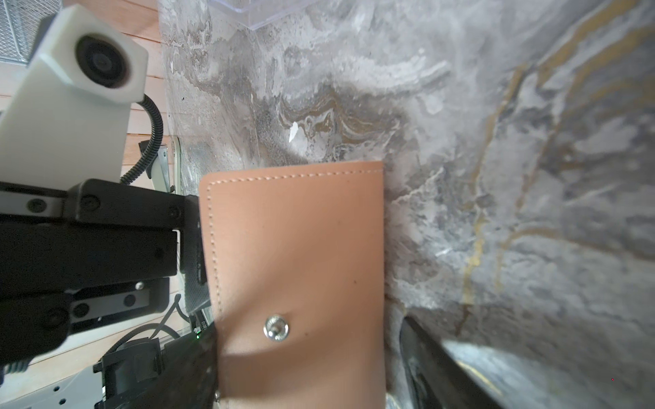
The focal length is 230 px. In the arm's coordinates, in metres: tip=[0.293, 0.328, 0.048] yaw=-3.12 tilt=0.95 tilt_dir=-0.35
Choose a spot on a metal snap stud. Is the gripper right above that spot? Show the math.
Metal snap stud: pixel (276, 327)
Where the gripper would land: (309, 331)
Gap right in the picture ≈ 0.001 m
Gap up in the picture ≈ 0.010 m
Picture right, in the arm's axes = (cos(yaw), sin(yaw)) = (cos(-3.12), sin(-3.12)) = (-1.000, -0.022)
Picture up, in the arm's axes = (-sin(yaw), cos(yaw)) = (0.022, -1.000)
Move = gap right · picture right + gap up · picture up = 0.001 · (-1.000, -0.022) + 0.010 · (0.022, -1.000) = (-0.001, -0.010) m
New position = tip + move = (0.293, 0.328) + (-0.001, -0.010) = (0.292, 0.318) m
Length of the move = √((-0.001)² + (-0.010)²) = 0.010 m
Lined up (within 0.02 m)? 0.010 < 0.02, so yes
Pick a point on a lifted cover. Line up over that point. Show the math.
Lifted cover: pixel (294, 248)
Where the gripper would land: (309, 331)
Gap right in the picture ≈ 0.003 m
Gap up in the picture ≈ 0.036 m
Picture right, in the arm's axes = (cos(yaw), sin(yaw)) = (cos(-3.12), sin(-3.12)) = (-1.000, -0.022)
Picture up, in the arm's axes = (-sin(yaw), cos(yaw)) = (0.022, -1.000)
Move = gap right · picture right + gap up · picture up = 0.003 · (-1.000, -0.022) + 0.036 · (0.022, -1.000) = (-0.002, -0.036) m
New position = tip + move = (0.293, 0.328) + (-0.002, -0.036) = (0.291, 0.292) m
Length of the move = √((-0.002)² + (-0.036)²) = 0.036 m
Lined up already (within 0.02 m)? 0.036 ≥ 0.02, so no
